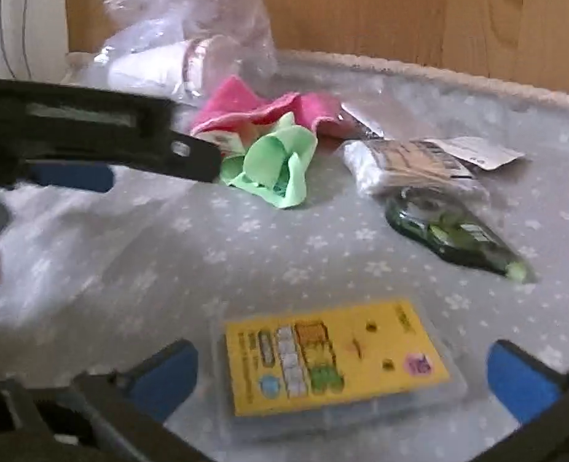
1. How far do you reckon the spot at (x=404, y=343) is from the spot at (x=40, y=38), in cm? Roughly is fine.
The distance is about 78 cm.
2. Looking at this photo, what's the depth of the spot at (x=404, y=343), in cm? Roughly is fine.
About 16 cm.
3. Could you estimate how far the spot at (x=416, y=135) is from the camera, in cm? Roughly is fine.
Roughly 36 cm from the viewpoint.
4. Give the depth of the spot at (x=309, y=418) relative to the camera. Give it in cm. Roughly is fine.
The camera is 14 cm from the spot at (x=309, y=418).
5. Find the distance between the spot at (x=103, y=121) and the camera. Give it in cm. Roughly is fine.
Somewhere near 13 cm.
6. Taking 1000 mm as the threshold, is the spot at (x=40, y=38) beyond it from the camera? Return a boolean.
False
